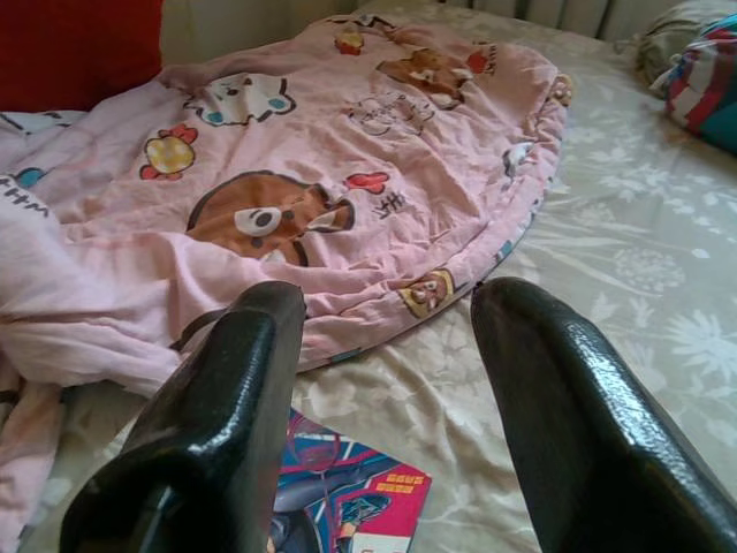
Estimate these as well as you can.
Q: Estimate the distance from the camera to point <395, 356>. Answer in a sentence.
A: Point <395, 356> lies at roughly 18.7 inches from the camera.
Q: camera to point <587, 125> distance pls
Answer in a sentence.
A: Along the camera's viewing axis, point <587, 125> is 33.6 inches out.
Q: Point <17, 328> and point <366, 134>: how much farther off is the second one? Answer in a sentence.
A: The depth offset of point <366, 134> relative to point <17, 328> is 14.5 inches.
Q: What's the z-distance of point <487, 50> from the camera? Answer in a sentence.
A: The image puts point <487, 50> at a depth of 37.1 inches.
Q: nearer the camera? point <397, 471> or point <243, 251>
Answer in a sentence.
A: Weighing point <397, 471> against point <243, 251> for camera distance, the nearer is point <397, 471>.
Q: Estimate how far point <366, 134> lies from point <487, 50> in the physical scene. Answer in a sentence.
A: The actual distance between point <487, 50> and point <366, 134> is close to 15.9 inches.
